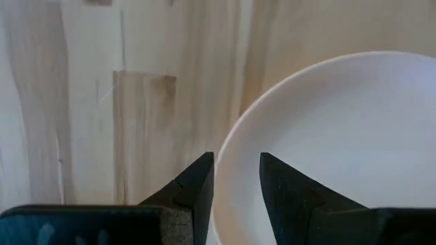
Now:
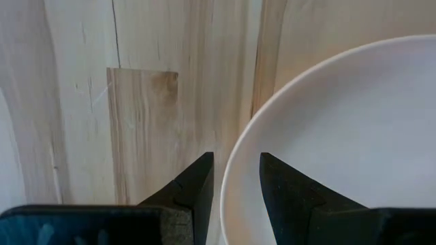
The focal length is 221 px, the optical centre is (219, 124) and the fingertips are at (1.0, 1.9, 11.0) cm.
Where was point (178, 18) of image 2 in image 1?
[179, 27]
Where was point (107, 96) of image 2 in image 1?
[112, 97]
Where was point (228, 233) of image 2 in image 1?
[220, 231]
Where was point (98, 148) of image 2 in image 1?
[101, 145]
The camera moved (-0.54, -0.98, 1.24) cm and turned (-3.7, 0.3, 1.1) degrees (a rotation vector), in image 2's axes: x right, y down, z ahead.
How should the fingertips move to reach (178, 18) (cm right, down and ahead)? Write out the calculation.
Match in image 1: (179, 27)
Lens distortion: small
Corrected for the turn = (179, 27) rotated by (3.7, -0.3, -1.1) degrees = (174, 10)
Disparity in y = 10 - 18 = -8 px, too small to triangulate
Estimated depth: about 12.2 cm
Right of the camera = (x - centre x) * depth / focal length = (178 - 219) * 12.2 / 221 = -2.3 cm
Down from the camera = (y - centre y) * depth / focal length = (18 - 124) * 12.2 / 221 = -5.9 cm
Offset = (right, down, depth) - fingertips = (-2.3, -5.9, 12.2) - (1.0, 1.9, 11.0) = (-3.3, -7.8, 1.2) cm
Would the fingertips close on that exact spot? no
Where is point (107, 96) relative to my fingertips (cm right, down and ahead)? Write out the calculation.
Match in image 1: (112, 97)
Lens distortion: small
Corrected for the turn = (112, 97) rotated by (3.7, -0.3, -1.1) degrees = (109, 84)
Disparity in y = 84 - 96 = -12 px
Pixels from centre = 84 - 124 = -40 px
Depth = (focal length * move down - pixels from centre * move ahead) / disparity = (221 * (-0.98) - (-40) * 1.24) / (-12) = (-216.58 - (-49.6)) / (-12) = -166.98 / (-12) = 13.9 cm
Right of the camera = (x - centre x) * depth / focal length = (107 - 219) * 13.9 / 221 = -7.0 cm
Down from the camera = (y - centre y) * depth / focal length = (96 - 124) * 13.9 / 221 = -1.8 cm
Offset = (right, down, depth) - fingertips = (-7.0, -1.8, 13.9) - (1.0, 1.9, 11.0) = (-8.0, -3.7, 2.9) cm
Would the fingertips close on that exact spot? no
